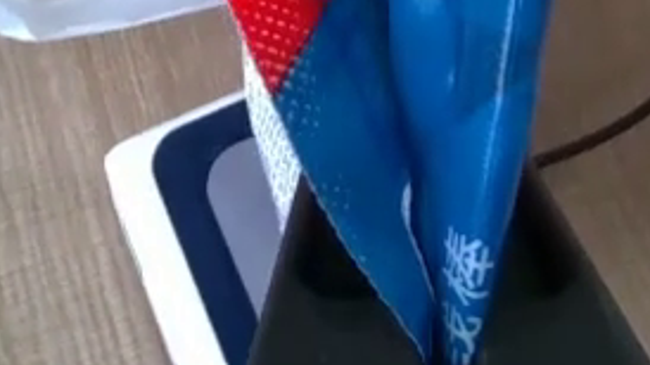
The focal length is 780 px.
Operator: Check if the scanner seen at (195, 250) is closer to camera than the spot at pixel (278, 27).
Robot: No.
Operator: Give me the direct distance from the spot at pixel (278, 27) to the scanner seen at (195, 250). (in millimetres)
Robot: 166 millimetres.
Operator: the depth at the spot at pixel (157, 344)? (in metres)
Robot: 0.26 metres.
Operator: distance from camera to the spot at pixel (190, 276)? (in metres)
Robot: 0.23 metres.
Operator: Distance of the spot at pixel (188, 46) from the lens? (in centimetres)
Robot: 28 centimetres.
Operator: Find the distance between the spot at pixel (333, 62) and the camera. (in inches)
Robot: 3 inches.
